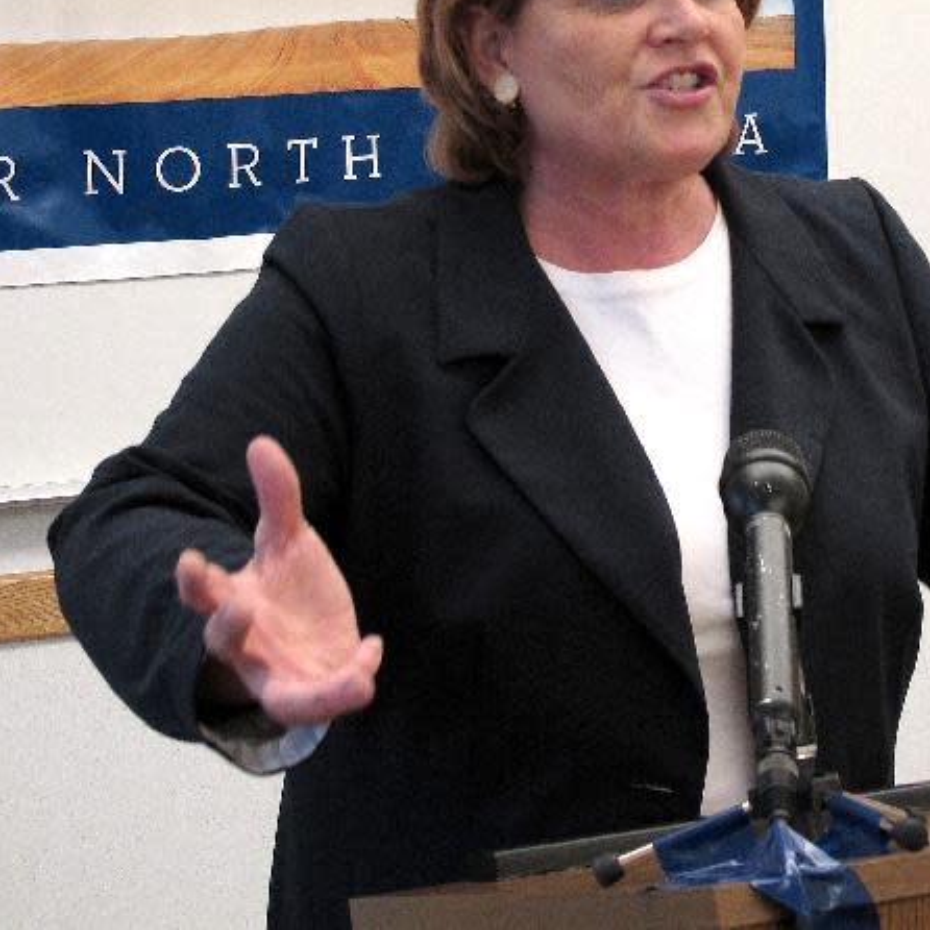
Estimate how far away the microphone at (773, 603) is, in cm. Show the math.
Edges: (766, 431), (771, 818)
True span across the view: about 21.1 cm
Span in the image = sqrt((771 - 766)^2 + (818 - 431)^2) = 387 px
Focal length: about 2360 px
Distance from the camera = focal length * true span / span in the image = 2360 * 21.1 / 387 = 128.7 cm
